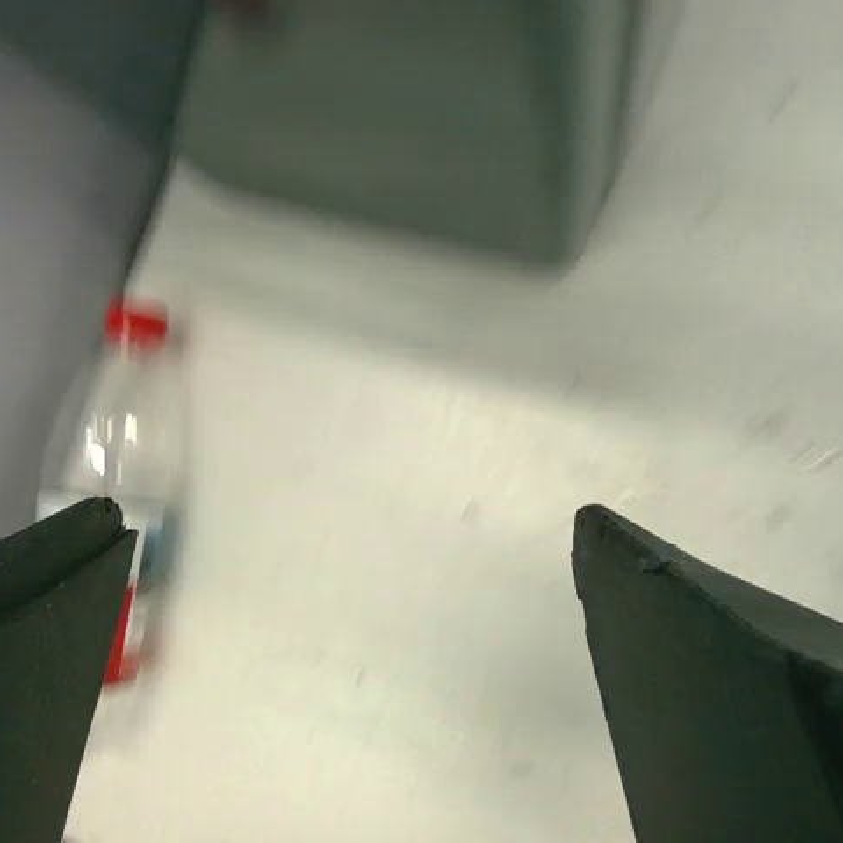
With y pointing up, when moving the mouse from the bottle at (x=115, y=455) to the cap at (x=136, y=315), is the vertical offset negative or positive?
positive
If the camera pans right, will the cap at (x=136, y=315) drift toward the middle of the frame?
no
